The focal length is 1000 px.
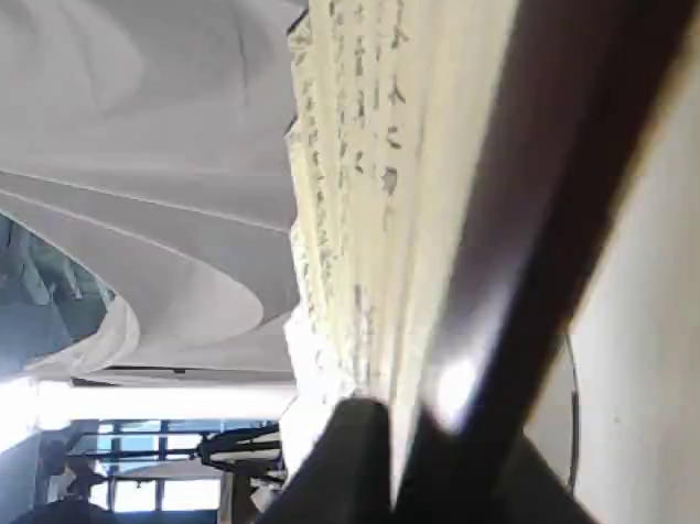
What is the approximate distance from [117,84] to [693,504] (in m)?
1.628

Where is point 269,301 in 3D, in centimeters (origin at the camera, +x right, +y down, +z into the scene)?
(-22.2, 10.8, 279.7)

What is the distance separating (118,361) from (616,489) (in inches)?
105.80

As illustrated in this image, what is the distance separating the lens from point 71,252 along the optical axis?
2540 millimetres

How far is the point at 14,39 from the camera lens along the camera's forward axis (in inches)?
69.37

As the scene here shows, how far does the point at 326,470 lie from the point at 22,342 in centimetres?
698.1

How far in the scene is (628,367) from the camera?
19.15 inches

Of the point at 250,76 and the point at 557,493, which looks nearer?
the point at 557,493

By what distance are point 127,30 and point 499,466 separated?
1.719 metres

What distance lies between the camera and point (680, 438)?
16.78 inches

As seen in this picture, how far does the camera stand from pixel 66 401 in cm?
63.7

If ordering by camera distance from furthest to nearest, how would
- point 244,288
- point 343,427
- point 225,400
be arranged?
point 244,288, point 225,400, point 343,427

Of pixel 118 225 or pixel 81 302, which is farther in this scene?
pixel 81 302

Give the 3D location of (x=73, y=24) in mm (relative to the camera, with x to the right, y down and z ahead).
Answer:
(-460, -398, 1706)

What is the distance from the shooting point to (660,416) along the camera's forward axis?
1.471ft

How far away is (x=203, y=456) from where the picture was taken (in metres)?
3.032

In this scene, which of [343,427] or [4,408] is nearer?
[343,427]

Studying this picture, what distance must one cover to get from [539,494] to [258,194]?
220.3 centimetres

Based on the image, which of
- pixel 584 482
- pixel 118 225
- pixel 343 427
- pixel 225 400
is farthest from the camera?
pixel 118 225

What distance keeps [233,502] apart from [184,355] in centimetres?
82.2

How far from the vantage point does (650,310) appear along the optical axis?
0.459 meters

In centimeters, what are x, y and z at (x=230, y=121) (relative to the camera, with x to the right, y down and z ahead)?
(-23.4, -27.7, 198.2)

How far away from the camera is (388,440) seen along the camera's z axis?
105mm
